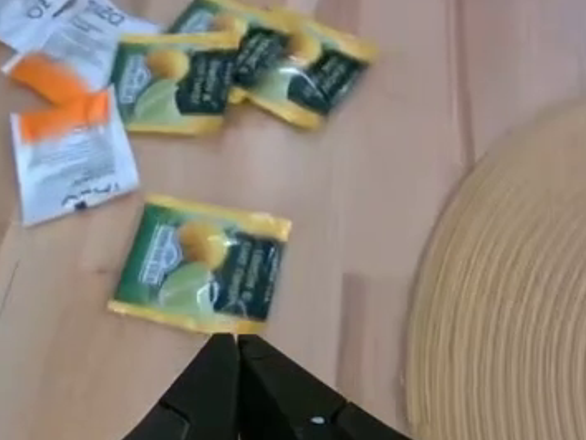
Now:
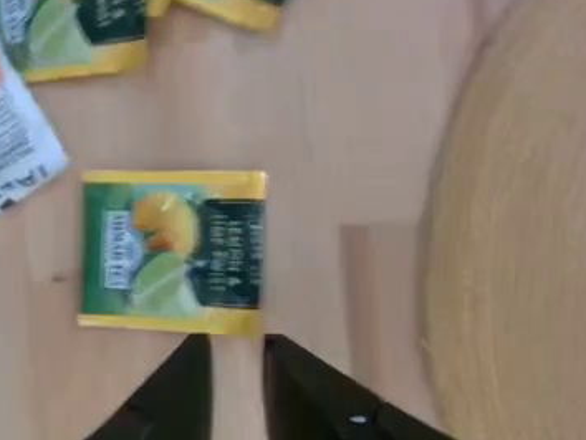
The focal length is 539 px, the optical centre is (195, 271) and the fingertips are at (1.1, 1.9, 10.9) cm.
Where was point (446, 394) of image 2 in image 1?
[416, 423]
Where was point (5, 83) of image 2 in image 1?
[110, 126]
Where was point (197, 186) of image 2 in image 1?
[235, 220]
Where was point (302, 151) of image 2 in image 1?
[323, 214]
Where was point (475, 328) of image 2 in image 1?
[447, 372]
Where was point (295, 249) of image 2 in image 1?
[305, 285]
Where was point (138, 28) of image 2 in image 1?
[218, 109]
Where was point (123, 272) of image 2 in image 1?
[158, 270]
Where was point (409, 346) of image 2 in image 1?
[390, 380]
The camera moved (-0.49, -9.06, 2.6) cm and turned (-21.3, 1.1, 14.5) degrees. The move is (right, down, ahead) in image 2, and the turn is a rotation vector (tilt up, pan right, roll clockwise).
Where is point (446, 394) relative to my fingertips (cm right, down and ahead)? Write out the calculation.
Match in image 1: (416, 423)
Lens distortion: small
With the camera's turn undone = (416, 423) rotated by (21.3, -1.1, -14.5) degrees = (406, 163)
Shift in y = 163 - 394 = -231 px
Pixels from centre = 163 - 271 = -108 px
Depth = (focal length * move down - pixels from centre * move ahead) / shift = (539 * (-9.06) - (-108) * 2.6) / (-231) = (-4883.34 - (-280.8)) / (-231) = -4602.54 / (-231) = 19.9 cm
Right of the camera = (x - centre x) * depth / focal length = (446 - 195) * 19.9 / 539 = 9.3 cm
Down from the camera = (y - centre y) * depth / focal length = (394 - 271) * 19.9 / 539 = 4.5 cm
Offset = (right, down, depth) - fingertips = (9.3, 4.5, 19.9) - (1.1, 1.9, 10.9) = (8.2, 2.6, 9.0) cm
Is that point where the fingertips would close? no
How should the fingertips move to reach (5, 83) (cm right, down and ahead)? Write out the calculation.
Match in image 1: (110, 126)
Lens distortion: small
With the camera's turn undone = (110, 126) rotated by (21.3, -1.1, -14.5) degrees = (14, -89)
Shift in y = -89 - 83 = -172 px
Pixels from centre = -89 - 271 = -360 px
Depth = (focal length * move down - pixels from centre * move ahead) / shift = (539 * (-9.06) - (-360) * 2.6) / (-172) = (-4883.34 - (-936)) / (-172) = -3947.34 / (-172) = 22.9 cm
Right of the camera = (x - centre x) * depth / focal length = (5 - 195) * 22.9 / 539 = -8.1 cm
Down from the camera = (y - centre y) * depth / focal length = (83 - 271) * 22.9 / 539 = -8.0 cm
Offset = (right, down, depth) - fingertips = (-8.1, -8.0, 22.9) - (1.1, 1.9, 10.9) = (-9.2, -9.9, 12.0) cm
Is that point where the fingertips would close? no
